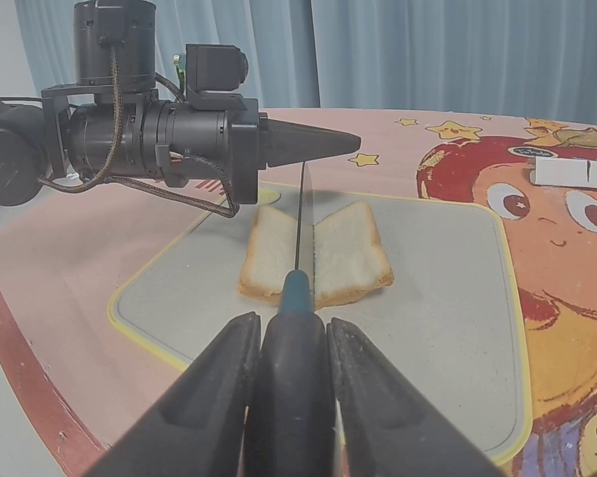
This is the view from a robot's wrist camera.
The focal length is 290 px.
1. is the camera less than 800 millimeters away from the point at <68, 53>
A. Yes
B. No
B
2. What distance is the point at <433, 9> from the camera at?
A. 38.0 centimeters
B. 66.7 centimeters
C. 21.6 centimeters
B
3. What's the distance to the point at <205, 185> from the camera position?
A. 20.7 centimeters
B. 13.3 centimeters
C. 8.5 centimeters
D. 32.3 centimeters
D
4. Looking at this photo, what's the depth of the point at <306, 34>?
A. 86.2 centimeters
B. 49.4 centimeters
A
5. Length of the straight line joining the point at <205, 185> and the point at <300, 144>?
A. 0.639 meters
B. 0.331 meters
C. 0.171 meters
C
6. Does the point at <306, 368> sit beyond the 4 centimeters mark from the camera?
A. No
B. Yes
B
